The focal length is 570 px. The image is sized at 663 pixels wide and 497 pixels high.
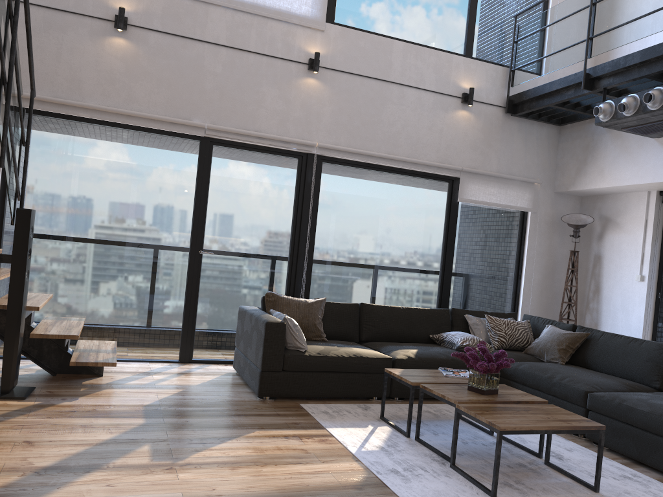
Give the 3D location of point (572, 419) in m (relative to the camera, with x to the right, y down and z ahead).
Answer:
(1.28, 0.86, 3.05)

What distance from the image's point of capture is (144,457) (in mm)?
2873

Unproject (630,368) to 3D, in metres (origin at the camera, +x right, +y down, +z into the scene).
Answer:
(2.29, 0.85, 4.40)

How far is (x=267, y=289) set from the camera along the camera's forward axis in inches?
215

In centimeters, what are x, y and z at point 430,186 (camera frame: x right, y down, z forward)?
(104, -75, 603)

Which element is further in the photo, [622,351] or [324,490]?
[622,351]

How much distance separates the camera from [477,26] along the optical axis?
20.1 ft

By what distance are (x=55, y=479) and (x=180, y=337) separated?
8.76 ft

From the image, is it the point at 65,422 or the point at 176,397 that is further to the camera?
the point at 176,397

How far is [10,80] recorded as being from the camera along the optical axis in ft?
10.0

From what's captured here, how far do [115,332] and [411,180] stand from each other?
322 centimetres

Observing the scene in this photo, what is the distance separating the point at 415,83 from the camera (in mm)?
5826

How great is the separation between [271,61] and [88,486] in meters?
4.00

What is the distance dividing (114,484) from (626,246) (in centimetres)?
542

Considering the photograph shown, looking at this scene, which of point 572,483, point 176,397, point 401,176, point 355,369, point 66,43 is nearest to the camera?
point 572,483

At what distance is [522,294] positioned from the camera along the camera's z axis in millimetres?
6392

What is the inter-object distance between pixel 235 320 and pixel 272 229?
92cm

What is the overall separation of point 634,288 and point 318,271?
3.23 metres

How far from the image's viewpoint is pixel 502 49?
6.26m

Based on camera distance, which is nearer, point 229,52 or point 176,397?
point 176,397

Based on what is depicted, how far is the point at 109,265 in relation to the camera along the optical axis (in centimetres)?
494

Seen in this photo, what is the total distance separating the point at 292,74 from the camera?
5377 millimetres

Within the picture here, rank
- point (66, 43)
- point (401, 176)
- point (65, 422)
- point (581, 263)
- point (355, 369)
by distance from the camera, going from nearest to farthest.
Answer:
point (65, 422) → point (355, 369) → point (66, 43) → point (401, 176) → point (581, 263)
